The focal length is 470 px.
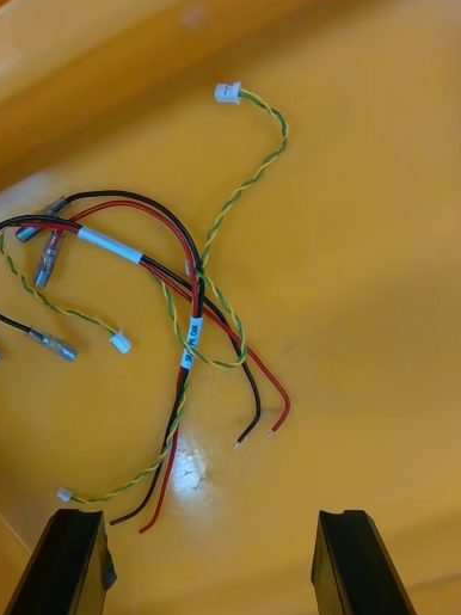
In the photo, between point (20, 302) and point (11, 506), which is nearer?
point (20, 302)

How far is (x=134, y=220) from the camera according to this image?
0.171m

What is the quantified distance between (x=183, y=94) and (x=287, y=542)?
208 mm

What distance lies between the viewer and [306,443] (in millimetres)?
212

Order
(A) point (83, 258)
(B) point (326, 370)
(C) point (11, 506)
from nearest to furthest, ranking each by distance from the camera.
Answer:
(A) point (83, 258) < (B) point (326, 370) < (C) point (11, 506)

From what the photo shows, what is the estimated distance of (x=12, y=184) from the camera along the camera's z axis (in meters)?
0.165

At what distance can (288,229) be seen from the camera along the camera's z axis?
0.570 ft

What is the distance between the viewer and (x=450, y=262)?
0.588 ft

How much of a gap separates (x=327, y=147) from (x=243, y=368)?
92mm

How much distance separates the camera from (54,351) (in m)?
0.186

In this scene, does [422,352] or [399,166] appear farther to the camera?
[422,352]

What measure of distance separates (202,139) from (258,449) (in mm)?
134

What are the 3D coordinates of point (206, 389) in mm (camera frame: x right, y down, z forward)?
(-10, 35, 200)

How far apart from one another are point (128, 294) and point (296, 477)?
114mm

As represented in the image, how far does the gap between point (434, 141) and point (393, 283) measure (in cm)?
5.3

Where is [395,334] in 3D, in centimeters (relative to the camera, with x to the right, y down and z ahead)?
(6.6, 1.1, 19.1)

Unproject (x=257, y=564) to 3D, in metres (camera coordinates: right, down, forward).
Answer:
(0.013, 0.130, 0.240)

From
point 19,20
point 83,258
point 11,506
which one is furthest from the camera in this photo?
point 11,506

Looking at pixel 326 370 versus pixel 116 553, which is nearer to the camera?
pixel 326 370

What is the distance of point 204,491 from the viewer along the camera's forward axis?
0.729 feet

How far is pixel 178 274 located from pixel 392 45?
0.106 m

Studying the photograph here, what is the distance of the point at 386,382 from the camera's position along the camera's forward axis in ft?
0.655

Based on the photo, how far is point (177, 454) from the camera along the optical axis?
0.213 m
